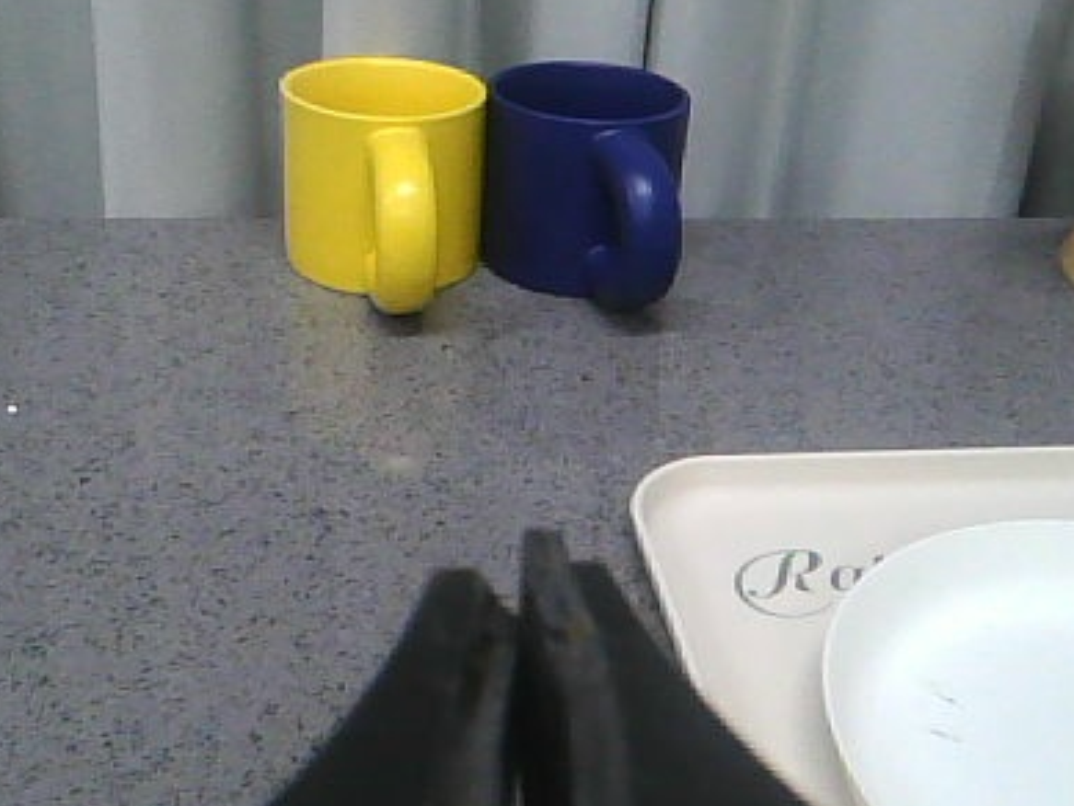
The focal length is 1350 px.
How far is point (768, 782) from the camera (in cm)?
8.2
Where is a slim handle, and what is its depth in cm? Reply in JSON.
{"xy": [630, 271], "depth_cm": 55.0}
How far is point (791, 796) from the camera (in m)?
0.080
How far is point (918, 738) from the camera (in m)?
0.354
